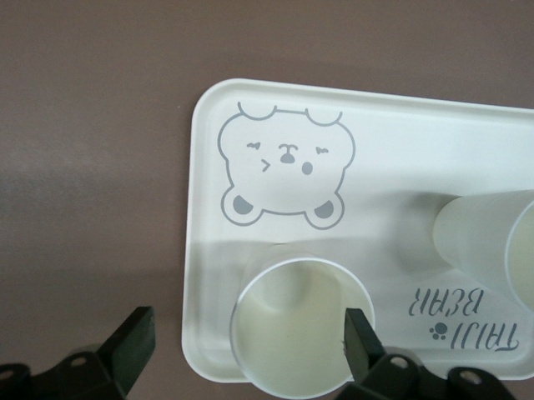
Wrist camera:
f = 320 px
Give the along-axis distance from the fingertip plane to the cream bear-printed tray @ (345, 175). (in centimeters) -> 9.2
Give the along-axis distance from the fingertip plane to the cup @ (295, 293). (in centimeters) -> 8.6
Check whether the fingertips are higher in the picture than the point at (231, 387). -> yes
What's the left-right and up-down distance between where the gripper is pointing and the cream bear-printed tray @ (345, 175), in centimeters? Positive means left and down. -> -6.9, -7.6
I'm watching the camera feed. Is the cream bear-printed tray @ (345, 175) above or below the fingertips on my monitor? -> above
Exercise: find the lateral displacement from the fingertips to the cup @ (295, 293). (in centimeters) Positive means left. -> -3.0
